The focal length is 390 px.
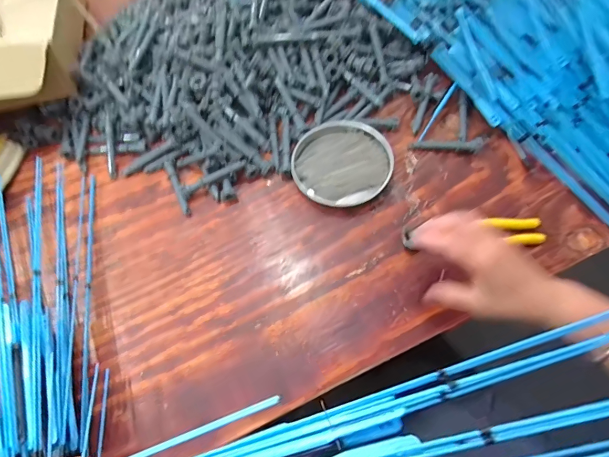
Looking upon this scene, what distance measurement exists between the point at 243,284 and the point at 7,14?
520 millimetres

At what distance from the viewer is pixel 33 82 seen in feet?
1.721

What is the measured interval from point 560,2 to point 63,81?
697mm

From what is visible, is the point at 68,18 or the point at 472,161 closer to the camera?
the point at 472,161

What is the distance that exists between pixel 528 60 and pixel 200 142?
46.1cm

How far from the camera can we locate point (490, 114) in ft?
1.722

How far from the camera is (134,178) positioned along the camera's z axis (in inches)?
22.25

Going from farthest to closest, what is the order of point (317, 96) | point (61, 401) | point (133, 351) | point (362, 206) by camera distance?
point (317, 96) → point (362, 206) → point (133, 351) → point (61, 401)

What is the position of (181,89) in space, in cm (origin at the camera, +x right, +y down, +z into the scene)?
(-17.7, -20.1, 56.4)

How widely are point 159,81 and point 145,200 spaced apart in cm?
18.7

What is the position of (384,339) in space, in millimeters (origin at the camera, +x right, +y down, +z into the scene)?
(90, 125, 439)

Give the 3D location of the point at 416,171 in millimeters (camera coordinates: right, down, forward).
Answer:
(152, -78, 530)

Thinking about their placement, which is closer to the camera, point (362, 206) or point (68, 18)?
point (362, 206)

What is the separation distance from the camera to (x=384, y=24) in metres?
0.612

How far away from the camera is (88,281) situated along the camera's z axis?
484mm

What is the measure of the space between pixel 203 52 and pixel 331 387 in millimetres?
489

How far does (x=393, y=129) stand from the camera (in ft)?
1.853

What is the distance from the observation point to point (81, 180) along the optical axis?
1.881 ft

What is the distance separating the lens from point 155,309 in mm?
474

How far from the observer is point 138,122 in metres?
0.571

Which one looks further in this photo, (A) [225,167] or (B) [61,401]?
(A) [225,167]

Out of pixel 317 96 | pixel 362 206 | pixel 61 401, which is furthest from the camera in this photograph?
pixel 317 96

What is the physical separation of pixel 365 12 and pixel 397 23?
0.063 meters
